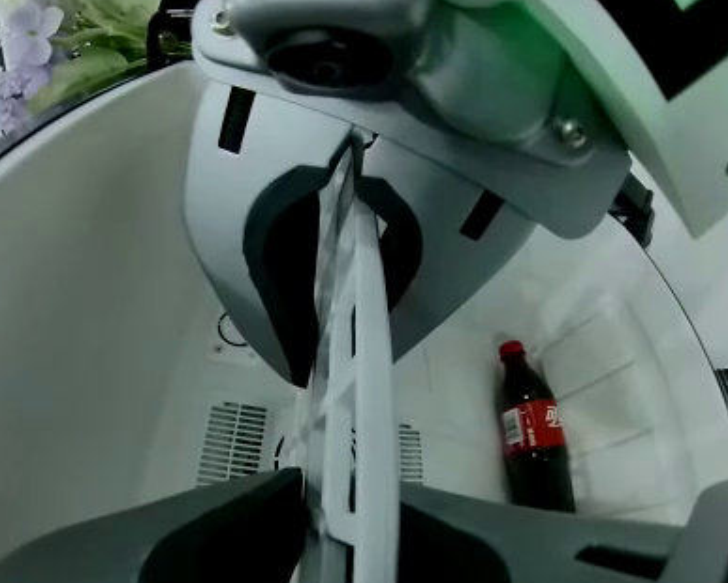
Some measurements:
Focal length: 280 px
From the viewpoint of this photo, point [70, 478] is 6.9 cm away.
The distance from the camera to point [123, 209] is 10.9 cm.
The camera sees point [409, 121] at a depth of 7.2 cm.
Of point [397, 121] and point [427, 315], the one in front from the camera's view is point [397, 121].
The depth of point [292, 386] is 23.4 cm.
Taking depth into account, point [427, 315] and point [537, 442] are 23.0 cm apart.
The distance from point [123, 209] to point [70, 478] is 13.2 cm.
